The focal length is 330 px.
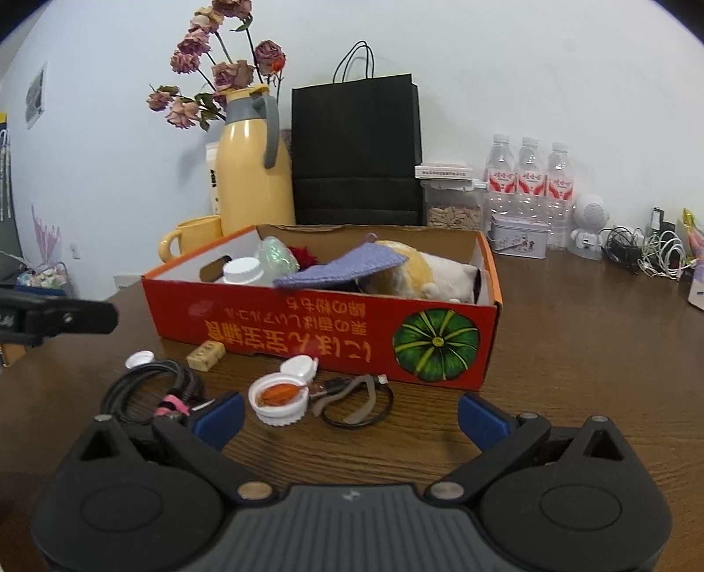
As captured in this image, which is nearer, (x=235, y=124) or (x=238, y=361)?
(x=238, y=361)

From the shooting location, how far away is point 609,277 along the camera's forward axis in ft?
1.445

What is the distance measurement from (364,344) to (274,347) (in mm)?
79

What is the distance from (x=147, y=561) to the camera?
0.031 m

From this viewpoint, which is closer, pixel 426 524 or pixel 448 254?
pixel 426 524

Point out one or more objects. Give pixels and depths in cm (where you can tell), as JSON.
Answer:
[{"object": "brown wooden table", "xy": [594, 352], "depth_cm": 25.5}, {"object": "plush toy", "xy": [418, 269], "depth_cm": 25.9}, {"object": "pink tie", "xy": [174, 401]}, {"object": "iridescent bag", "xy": [275, 253], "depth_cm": 36.8}, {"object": "red cardboard box", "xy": [326, 335], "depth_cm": 23.9}, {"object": "thin looped band", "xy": [357, 403]}]

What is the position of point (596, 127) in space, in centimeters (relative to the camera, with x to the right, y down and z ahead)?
(52.0, -40.4, 46.0)

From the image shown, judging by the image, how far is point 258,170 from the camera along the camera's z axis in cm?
49.2

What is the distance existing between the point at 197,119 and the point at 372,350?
633mm

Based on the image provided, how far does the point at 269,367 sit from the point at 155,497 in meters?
0.221

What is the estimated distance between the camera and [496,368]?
251mm

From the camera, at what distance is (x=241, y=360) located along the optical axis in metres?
0.275

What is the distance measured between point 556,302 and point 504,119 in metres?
0.431

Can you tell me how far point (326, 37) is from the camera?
544mm

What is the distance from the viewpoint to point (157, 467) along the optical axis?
0.055 metres

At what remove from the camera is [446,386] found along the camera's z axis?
0.754ft

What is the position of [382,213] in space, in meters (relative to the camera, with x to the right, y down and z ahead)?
(0.056, -0.197, 0.596)

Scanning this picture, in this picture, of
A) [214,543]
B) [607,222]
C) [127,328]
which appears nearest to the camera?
[214,543]
